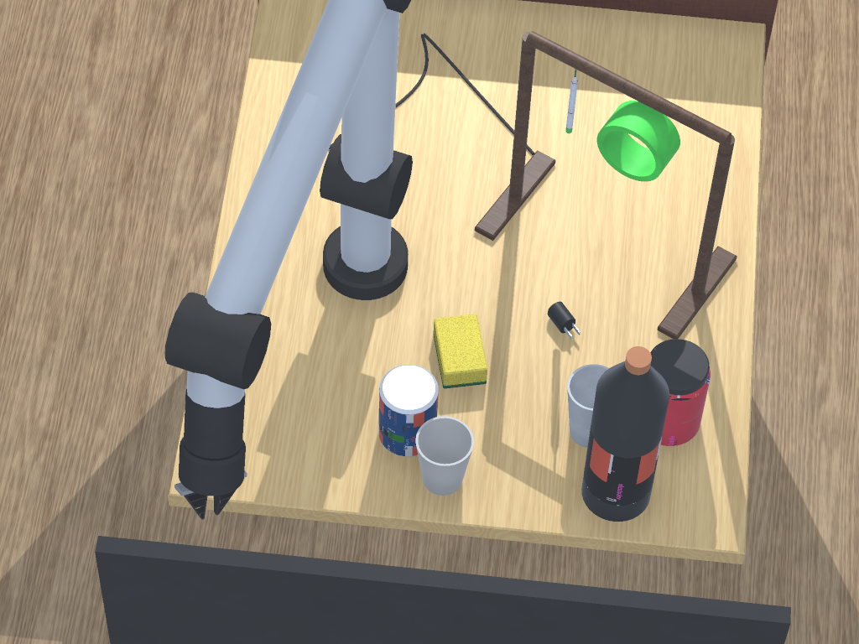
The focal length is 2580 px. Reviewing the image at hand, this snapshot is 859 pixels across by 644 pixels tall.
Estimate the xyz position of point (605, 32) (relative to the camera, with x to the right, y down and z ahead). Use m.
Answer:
(0.252, -0.416, 3.707)

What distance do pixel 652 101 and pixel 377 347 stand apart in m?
0.50

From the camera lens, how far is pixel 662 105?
319.2 centimetres

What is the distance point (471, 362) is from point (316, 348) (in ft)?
0.69

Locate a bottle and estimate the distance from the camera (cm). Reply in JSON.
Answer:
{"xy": [625, 438], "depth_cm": 308.9}

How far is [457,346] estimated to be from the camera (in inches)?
131.98

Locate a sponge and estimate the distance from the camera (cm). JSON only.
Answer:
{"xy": [460, 351], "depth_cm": 334.8}

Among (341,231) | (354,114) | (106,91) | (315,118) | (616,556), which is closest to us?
(315,118)

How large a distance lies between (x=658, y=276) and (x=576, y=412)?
31.0 centimetres

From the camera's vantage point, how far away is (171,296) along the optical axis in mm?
4362

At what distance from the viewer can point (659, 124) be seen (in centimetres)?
320.4

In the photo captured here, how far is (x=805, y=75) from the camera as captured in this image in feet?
15.32

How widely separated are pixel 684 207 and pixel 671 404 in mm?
402

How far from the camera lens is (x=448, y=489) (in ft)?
10.67

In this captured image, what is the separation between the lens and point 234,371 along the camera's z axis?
288.4 centimetres

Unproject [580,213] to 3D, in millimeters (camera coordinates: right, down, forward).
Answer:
(205, -148, 3524)

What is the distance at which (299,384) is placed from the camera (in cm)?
335.7

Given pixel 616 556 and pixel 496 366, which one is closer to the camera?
pixel 496 366

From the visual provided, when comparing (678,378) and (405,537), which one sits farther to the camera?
(405,537)
